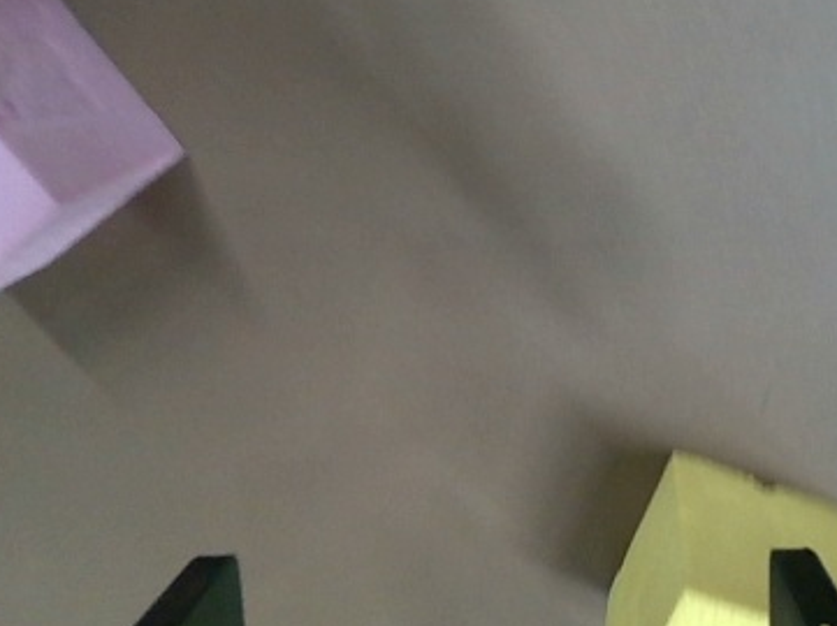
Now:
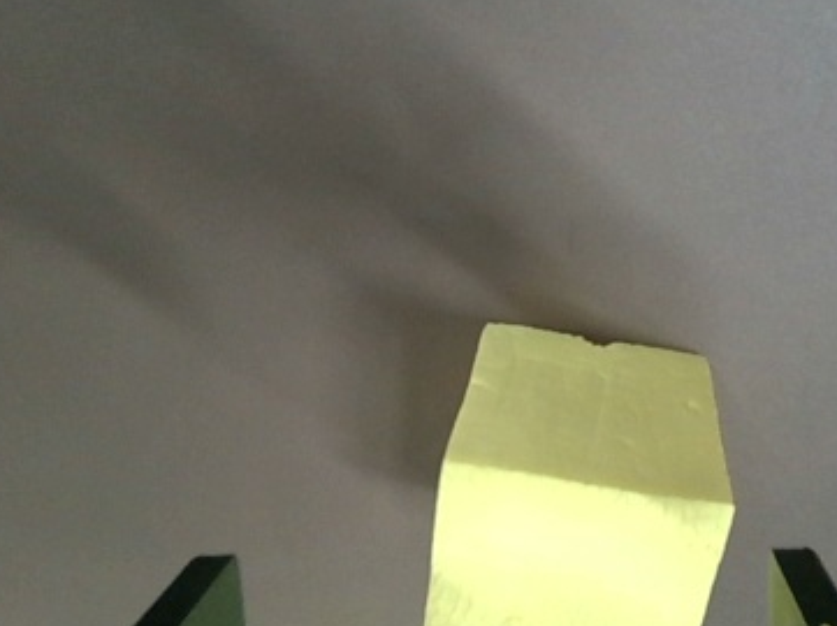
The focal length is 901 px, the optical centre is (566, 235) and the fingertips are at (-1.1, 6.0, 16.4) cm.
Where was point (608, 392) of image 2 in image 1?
[785, 535]
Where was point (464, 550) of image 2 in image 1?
out of view
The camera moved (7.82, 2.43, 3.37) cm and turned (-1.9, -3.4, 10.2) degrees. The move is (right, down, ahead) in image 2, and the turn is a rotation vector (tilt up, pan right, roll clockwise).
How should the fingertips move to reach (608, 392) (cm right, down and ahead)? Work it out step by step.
In image 1: (785, 535)
Lens distortion: small
Corrected for the turn = (785, 535) rotated by (1.9, 3.4, -10.2) degrees = (888, 459)
Parallax in x = 888 − 608 = 280 px
Pixels from centre = 888 − 566 = 322 px
Depth = (focal length × move right − pixels from centre × move ahead) / parallax = (901 × 7.82 − 322 × 3.37) / 280 = (7045.82 − 1085.14) / 280 = 5960.68 / 280 = 21.3 cm
Right of the camera = (x − centre x) × depth / focal length = (608 − 566) × 21.3 / 901 = 1.0 cm
Down from the camera = (y − centre y) × depth / focal length = (392 − 235) × 21.3 / 901 = 3.7 cm
From the fingertips = (right, down, depth) − fingertips = (1.0, 3.7, 21.3) − (-1.1, 6.0, 16.4) = (2.1, -2.3, 4.9) cm
Between the fingers? no
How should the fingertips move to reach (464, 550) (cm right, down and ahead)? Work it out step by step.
In image 1: out of view, so can't triangulate
Depth by eye ≈ 18.7 cm
Right of the camera = (x − centre x) × depth / focal length = (464 − 566) × 18.7 / 901 = -2.1 cm
Down from the camera = (y − centre y) × depth / focal length = (550 − 235) × 18.7 / 901 = 6.5 cm
From the fingertips = (right, down, depth) − fingertips = (-2.1, 6.5, 18.7) − (-1.1, 6.0, 16.4) = (-1.0, 0.5, 2.3) cm
Between the fingers? no
